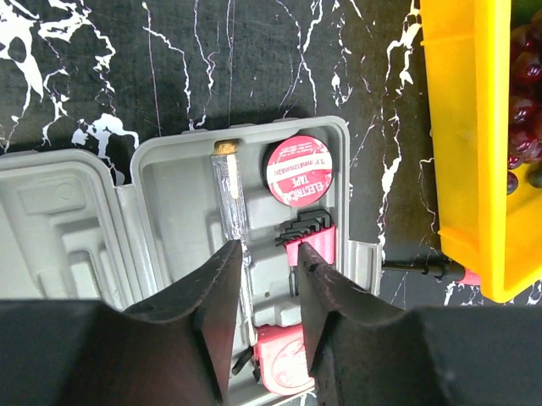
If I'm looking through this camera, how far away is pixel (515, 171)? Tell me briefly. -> The camera is 305 mm from pixel (515, 171).
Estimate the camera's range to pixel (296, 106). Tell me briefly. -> Around 201 mm.
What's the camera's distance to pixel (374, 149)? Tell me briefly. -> Pixel (374, 149) sits about 235 mm away.
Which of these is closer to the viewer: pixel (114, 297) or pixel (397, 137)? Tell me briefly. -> Pixel (114, 297) is nearer.
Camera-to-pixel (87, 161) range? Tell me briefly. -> Approximately 144 mm.
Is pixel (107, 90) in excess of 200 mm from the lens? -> no
